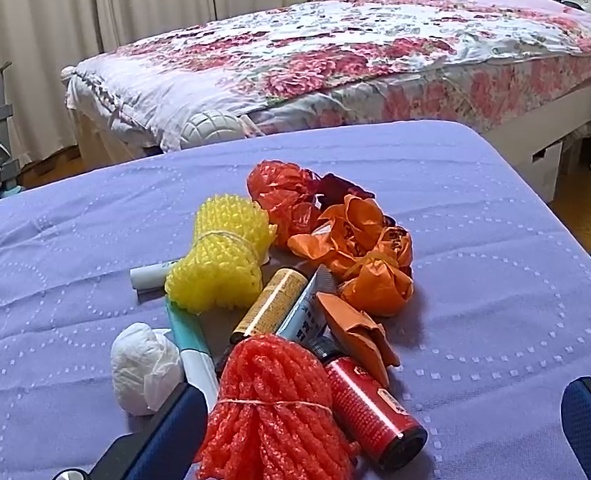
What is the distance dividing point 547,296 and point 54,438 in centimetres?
28.7

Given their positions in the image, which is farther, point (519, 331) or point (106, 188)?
point (106, 188)

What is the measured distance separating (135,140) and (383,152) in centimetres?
56.0

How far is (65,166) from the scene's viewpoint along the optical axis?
2.505 meters

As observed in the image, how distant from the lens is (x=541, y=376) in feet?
0.582

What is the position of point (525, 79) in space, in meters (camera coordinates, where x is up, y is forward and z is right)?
(0.439, 0.996, 0.588)

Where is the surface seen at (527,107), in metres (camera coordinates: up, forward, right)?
(0.383, 1.060, 0.627)

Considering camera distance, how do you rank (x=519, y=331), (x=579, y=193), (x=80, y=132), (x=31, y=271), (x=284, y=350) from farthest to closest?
(x=80, y=132)
(x=579, y=193)
(x=31, y=271)
(x=519, y=331)
(x=284, y=350)

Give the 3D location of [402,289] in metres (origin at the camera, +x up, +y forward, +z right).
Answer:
(-0.025, 0.213, 0.053)

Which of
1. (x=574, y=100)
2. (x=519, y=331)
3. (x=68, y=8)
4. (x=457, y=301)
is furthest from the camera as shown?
(x=68, y=8)

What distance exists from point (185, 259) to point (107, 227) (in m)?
0.183

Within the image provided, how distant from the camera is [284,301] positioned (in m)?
0.226

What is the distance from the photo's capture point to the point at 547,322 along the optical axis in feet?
0.667

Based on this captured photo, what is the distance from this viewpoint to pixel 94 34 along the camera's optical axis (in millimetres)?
2306

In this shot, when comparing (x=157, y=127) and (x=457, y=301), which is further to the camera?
(x=157, y=127)

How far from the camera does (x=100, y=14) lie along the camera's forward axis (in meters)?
2.265

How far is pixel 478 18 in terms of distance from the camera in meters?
1.242

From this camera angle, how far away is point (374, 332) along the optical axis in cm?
18.8

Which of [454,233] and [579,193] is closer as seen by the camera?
[454,233]

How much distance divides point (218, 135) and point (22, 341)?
1.179 ft

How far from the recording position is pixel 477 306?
0.735 feet

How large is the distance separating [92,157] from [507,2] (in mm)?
1965

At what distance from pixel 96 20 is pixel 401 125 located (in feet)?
8.536
